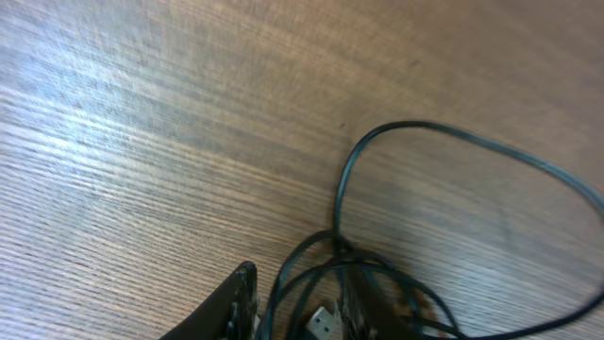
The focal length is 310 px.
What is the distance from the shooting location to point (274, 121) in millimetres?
149

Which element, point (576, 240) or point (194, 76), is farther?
point (576, 240)

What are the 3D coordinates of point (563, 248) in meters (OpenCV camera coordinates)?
(0.169, 0.050, 0.195)

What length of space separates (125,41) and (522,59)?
0.223 metres

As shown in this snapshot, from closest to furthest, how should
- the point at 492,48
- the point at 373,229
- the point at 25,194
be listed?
1. the point at 25,194
2. the point at 373,229
3. the point at 492,48

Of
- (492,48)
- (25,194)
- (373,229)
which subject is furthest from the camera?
(492,48)

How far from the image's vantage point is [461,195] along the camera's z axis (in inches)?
6.92

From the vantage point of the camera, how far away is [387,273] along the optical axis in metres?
0.157

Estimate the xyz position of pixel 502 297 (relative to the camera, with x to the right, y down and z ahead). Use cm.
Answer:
(12.0, 7.6, 18.2)

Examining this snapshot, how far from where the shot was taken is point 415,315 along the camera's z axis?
163 mm

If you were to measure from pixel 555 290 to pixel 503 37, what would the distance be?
163mm

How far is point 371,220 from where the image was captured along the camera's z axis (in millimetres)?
161

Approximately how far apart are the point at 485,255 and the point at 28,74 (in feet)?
0.800

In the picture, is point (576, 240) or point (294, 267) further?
point (576, 240)

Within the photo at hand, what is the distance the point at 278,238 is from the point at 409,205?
0.073 meters

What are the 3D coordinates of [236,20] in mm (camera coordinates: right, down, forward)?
(-32, -72, 145)

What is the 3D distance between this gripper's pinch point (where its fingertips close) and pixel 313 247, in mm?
58

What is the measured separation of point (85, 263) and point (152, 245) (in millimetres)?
27

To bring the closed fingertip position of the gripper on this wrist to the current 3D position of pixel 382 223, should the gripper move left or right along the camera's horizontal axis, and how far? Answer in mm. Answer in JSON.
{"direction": "right", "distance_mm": 43}

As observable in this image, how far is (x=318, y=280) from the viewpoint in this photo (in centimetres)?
15.3

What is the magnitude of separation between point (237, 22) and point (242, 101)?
0.038 m

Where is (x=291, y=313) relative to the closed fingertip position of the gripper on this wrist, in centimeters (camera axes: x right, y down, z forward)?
(-0.5, 3.5, 5.3)

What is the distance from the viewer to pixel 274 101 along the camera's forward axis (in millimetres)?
149

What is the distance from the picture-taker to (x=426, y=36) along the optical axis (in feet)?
0.565

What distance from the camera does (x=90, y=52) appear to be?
129mm

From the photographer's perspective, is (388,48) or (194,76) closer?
(194,76)

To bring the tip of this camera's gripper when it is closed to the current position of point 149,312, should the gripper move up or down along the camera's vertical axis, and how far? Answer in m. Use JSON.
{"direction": "down", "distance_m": 0.028}
